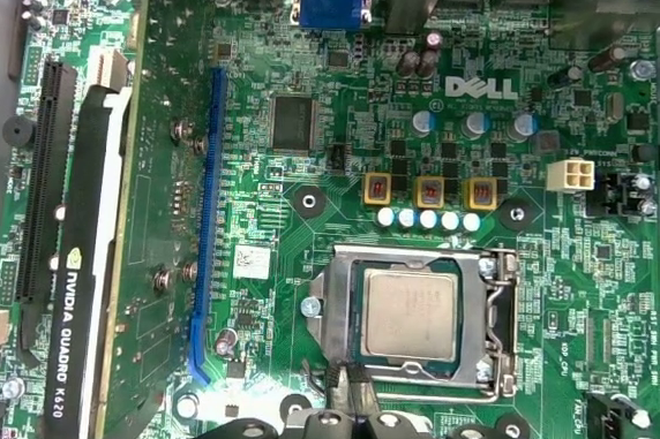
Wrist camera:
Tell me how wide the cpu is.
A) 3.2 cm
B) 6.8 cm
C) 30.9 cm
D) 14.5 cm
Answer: A
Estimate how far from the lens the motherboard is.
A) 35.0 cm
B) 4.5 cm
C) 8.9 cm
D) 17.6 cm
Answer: D
